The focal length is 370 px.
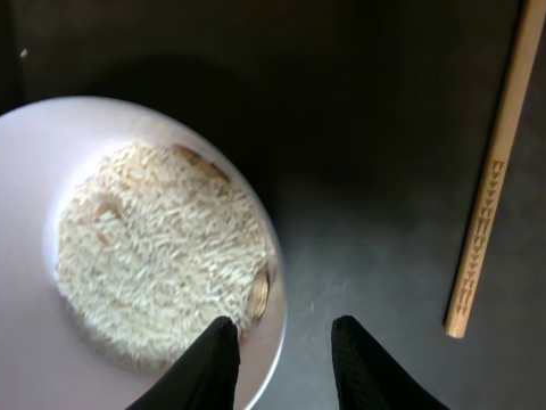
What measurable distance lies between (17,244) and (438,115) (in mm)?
172

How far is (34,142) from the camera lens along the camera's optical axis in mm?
126

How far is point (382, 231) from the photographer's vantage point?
15.0cm

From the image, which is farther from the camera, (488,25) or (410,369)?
(410,369)

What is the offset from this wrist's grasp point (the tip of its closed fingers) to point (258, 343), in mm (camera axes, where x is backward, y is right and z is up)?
(-38, -6, -16)

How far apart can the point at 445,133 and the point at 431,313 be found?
0.245 feet

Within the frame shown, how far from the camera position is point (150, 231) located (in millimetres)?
145

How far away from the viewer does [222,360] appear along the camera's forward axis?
0.078m

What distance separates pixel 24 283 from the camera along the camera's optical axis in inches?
5.86

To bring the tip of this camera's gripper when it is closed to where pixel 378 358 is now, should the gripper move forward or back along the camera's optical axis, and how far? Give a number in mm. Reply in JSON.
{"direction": "back", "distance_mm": 26}

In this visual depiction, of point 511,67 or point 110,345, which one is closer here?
point 511,67

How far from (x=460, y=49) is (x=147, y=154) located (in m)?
0.125

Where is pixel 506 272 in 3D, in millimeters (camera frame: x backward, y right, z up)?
(-148, 96, -28)

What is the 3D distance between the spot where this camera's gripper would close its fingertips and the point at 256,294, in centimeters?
4.5

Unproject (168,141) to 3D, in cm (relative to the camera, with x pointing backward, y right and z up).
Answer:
(-13.8, -3.9, 2.3)

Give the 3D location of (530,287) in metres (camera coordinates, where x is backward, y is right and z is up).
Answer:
(-0.149, 0.106, -0.034)

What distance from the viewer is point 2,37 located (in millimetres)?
152

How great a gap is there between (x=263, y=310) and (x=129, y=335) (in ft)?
0.198

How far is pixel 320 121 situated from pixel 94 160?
0.090 meters

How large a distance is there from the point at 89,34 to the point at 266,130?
0.081m

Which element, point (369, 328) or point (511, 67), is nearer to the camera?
point (511, 67)

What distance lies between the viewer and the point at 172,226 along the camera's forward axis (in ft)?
0.468

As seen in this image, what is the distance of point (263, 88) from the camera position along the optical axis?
14.6 centimetres

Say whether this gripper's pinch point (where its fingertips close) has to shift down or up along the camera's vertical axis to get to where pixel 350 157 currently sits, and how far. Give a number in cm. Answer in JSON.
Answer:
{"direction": "up", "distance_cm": 5.3}

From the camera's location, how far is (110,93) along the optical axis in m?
0.152
